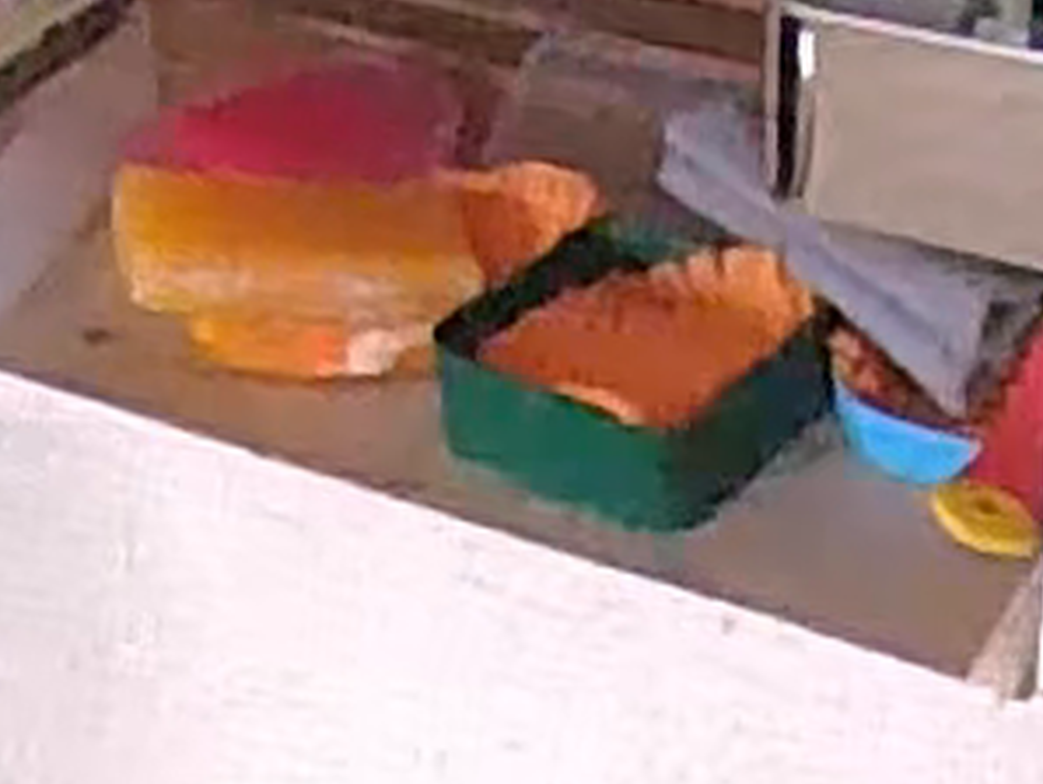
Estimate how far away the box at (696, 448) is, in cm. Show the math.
Edges: (436, 376), (829, 376)
Physical size ≈ 9.9 cm
Apparent size = 829 − 436 = 393 px
Focal length ≈ 2470 px
Distance from the camera = focal length × physical size ÷ apparent size = 2470 × 9.9 ÷ 393 = 62.2 cm
